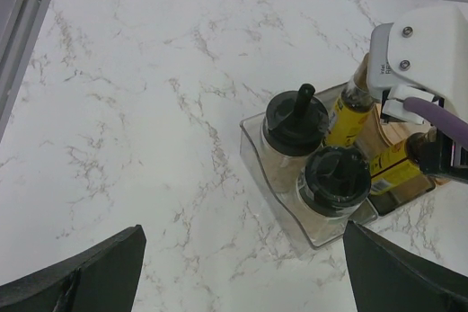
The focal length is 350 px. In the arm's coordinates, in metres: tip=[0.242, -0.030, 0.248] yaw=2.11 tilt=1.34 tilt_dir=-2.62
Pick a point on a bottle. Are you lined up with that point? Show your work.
Bottle: pixel (352, 110)
Spot straight below the gripper: (221, 310)
Gap right in the picture: about 0.122 m
Gap up in the picture: about 0.180 m
Picture right, in the arm's axes = (cos(yaw), sin(yaw)) = (cos(2.11), sin(2.11)) = (-0.513, 0.858)
Picture up, in the arm's axes = (-sin(yaw), cos(yaw)) = (-0.858, -0.513)
Move = gap right * picture right + gap up * picture up = 0.122 * (-0.513, 0.858) + 0.180 * (-0.858, -0.513) = (-0.217, 0.012) m
Goal = tip + move = (0.242, -0.030) + (-0.217, 0.012) = (0.025, -0.018) m
Distance to move = sqrt((-0.217)^2 + 0.012^2) = 0.217 m
Lined up (within 0.02 m)? 0.217 >= 0.02, so no
